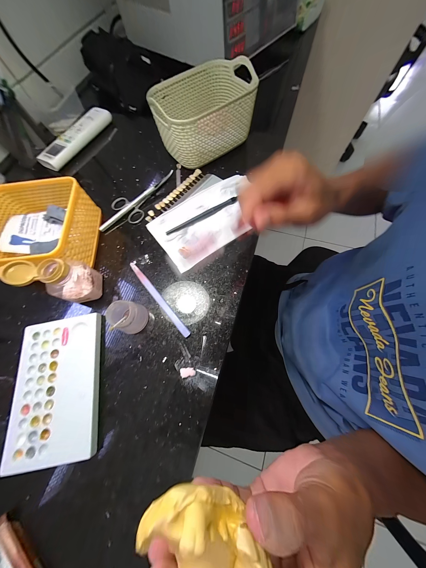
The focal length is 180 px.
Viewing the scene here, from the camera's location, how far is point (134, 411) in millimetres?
209

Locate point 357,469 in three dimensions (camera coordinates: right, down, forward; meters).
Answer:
(0.117, 0.150, 0.147)

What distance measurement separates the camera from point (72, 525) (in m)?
0.173

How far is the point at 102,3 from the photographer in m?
0.569

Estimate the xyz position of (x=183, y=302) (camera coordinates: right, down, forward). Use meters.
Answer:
(-0.040, 0.026, 0.250)

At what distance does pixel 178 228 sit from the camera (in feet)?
0.930

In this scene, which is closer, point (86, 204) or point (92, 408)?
point (92, 408)

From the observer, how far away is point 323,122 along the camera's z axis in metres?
0.962

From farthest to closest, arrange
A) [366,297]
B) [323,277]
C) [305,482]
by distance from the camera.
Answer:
[323,277]
[366,297]
[305,482]

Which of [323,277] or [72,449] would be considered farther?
[323,277]

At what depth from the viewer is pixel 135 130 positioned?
39.5cm

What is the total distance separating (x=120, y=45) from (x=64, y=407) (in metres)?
0.726

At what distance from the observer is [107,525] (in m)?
0.174

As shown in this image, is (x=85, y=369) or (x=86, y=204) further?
(x=86, y=204)

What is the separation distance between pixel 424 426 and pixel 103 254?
442 millimetres

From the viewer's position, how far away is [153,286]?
25.8cm

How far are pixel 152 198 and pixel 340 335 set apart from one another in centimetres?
39.6

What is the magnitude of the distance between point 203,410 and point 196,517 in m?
0.128

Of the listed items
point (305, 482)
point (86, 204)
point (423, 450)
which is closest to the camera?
point (305, 482)

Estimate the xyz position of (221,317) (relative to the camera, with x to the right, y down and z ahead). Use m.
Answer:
(0.011, 0.045, 0.241)

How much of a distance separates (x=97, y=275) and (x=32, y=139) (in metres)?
0.394

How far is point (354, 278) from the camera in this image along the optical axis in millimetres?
290

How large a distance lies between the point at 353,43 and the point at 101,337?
47.96 inches
